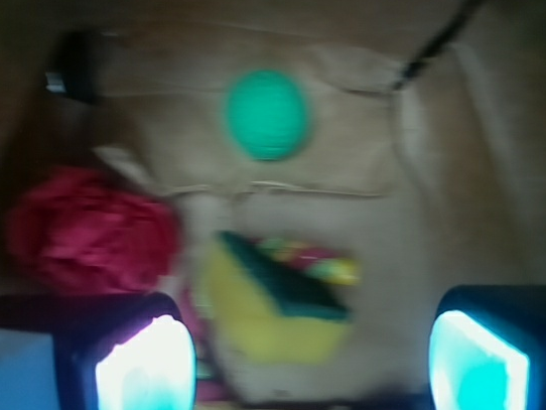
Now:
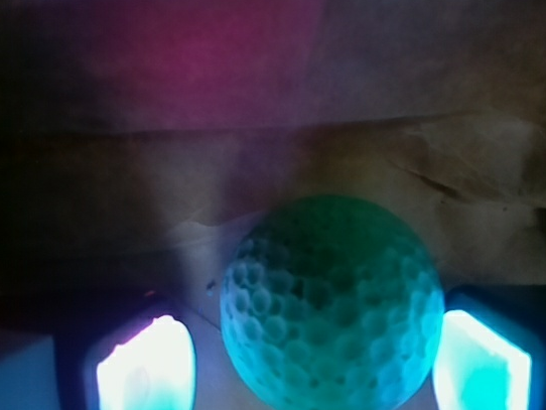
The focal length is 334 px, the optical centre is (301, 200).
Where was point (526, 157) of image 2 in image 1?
[364, 63]
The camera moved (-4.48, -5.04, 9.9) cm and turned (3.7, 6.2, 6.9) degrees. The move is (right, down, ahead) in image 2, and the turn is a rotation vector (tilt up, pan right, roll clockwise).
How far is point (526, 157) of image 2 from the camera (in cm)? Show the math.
Same point in image 1: (364, 63)
Lens distortion: too large to triangulate
Estimated depth ~ 7.2 cm
